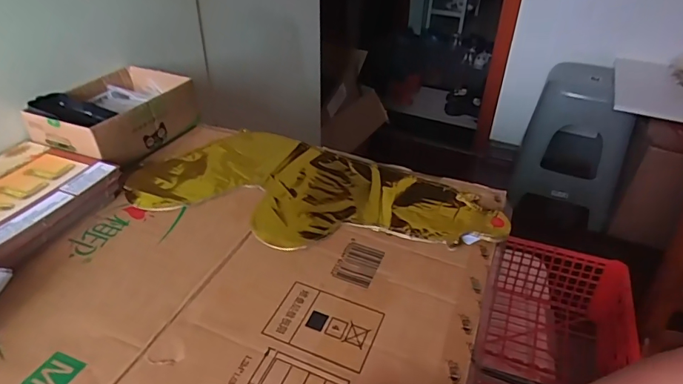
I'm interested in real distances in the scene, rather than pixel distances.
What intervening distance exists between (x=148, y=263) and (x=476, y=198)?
381mm

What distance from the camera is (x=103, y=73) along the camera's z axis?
0.708 metres

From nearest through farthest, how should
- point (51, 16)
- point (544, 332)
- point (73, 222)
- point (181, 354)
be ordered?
point (181, 354) → point (73, 222) → point (51, 16) → point (544, 332)

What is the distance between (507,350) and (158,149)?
0.701 metres

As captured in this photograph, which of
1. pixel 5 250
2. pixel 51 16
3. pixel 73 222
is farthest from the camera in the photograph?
pixel 51 16

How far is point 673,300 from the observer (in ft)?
2.717

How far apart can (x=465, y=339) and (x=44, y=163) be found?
0.526 meters

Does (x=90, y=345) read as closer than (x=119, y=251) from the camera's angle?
Yes

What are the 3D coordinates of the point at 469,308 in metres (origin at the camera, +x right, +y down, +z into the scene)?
(0.120, 0.109, 0.427)

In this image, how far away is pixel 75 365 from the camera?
0.360 m

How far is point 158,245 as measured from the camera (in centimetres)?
47.8

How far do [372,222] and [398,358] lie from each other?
0.563 ft

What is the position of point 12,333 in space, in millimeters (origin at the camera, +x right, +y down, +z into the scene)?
(-278, 120, 384)

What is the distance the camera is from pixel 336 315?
16.12 inches

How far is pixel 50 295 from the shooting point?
0.416 m

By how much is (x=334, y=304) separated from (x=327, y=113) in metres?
1.494

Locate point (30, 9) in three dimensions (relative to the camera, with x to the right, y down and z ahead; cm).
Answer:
(-41.3, -24.2, 60.4)

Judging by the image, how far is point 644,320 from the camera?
0.863 metres

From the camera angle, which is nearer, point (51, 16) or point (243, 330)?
point (243, 330)

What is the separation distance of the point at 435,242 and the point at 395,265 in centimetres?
5.9

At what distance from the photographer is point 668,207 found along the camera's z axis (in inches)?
71.74

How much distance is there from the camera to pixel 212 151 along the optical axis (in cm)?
63.1

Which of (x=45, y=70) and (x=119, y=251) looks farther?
(x=45, y=70)
